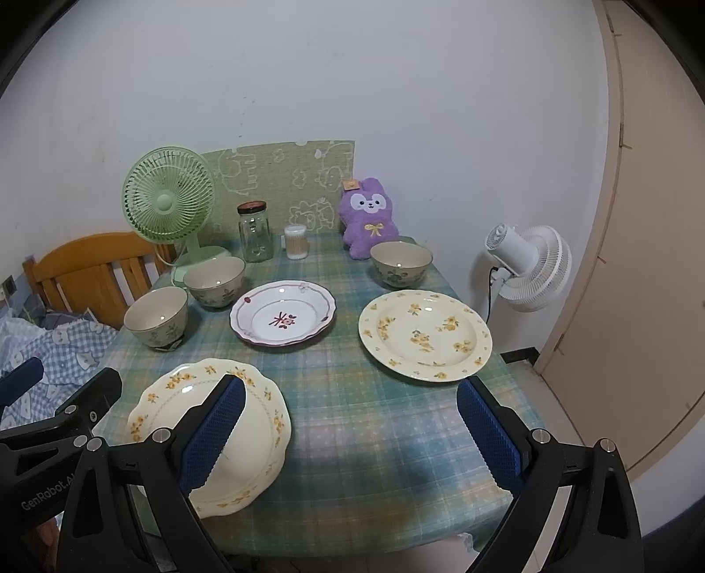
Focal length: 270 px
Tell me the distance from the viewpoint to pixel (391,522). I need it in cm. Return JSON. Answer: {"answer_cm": 19.9}
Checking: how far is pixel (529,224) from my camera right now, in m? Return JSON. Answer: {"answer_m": 0.814}
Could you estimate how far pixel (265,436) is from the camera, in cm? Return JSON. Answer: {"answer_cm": 26.6}
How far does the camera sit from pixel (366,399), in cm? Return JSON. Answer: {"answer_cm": 32.8}
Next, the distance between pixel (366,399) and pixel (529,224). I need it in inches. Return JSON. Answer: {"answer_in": 35.5}
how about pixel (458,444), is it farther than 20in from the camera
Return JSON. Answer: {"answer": false}
